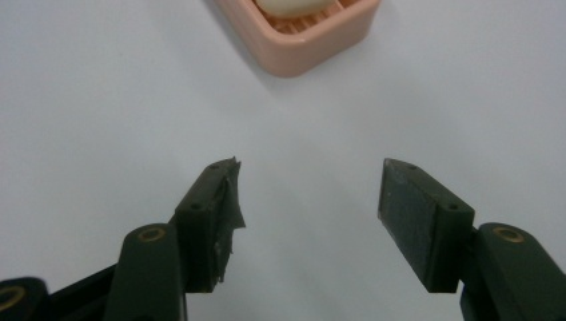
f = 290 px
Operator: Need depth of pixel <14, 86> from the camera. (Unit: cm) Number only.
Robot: 18.3
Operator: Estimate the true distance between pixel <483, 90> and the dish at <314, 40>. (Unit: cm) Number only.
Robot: 12.4
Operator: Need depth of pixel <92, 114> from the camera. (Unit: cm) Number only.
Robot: 18.0
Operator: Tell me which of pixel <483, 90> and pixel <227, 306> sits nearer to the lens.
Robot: pixel <227, 306>
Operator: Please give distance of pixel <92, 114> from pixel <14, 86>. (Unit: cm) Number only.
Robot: 5.5
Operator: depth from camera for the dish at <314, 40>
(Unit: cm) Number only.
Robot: 16.2
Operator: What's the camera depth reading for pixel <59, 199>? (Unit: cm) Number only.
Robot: 16.9
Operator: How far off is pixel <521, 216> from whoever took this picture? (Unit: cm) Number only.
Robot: 17.8
